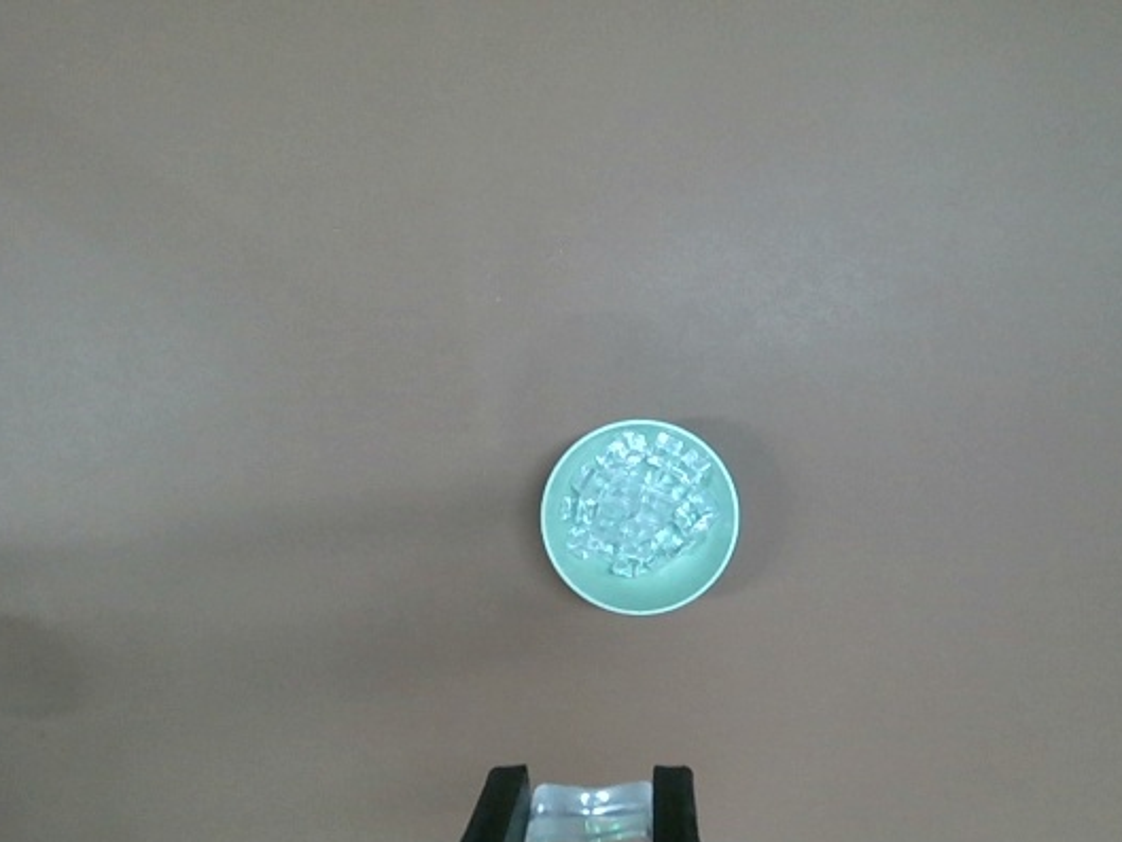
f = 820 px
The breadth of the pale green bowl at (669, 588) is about 13.5 centimetres.
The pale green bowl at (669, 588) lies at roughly 58.3 centimetres from the camera.
